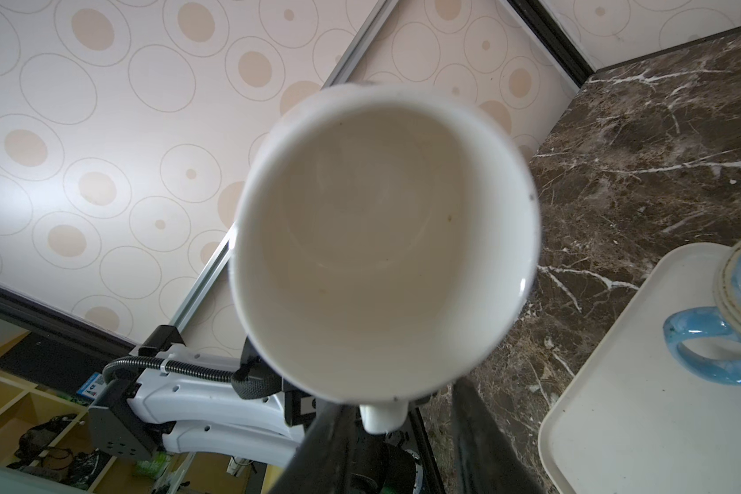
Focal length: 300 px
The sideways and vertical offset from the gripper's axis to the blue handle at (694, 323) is 0.20 meters to the right and 0.06 meters down.
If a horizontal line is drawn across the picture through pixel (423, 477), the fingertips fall above it.
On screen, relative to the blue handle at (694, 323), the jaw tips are lower.
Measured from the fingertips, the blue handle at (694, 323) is 0.22 meters away.
